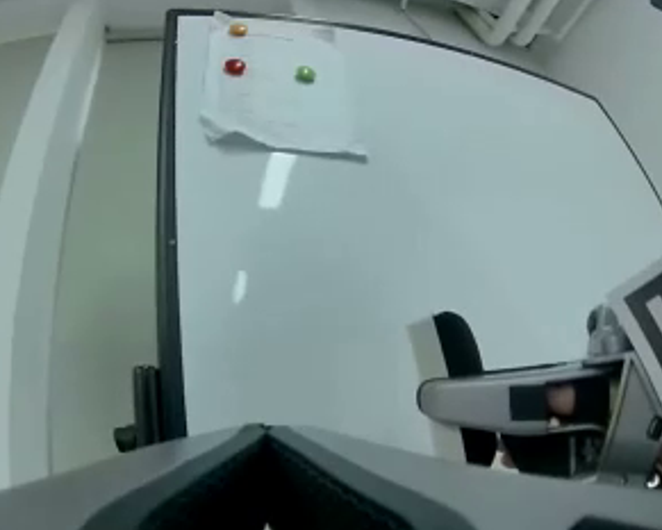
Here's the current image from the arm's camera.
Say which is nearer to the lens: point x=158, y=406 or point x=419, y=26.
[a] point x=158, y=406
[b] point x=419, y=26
a
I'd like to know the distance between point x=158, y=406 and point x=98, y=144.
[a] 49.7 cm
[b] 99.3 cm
b
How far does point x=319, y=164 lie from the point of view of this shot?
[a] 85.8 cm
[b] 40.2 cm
b
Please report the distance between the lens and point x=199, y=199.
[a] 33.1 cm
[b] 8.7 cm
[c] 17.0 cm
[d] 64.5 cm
a
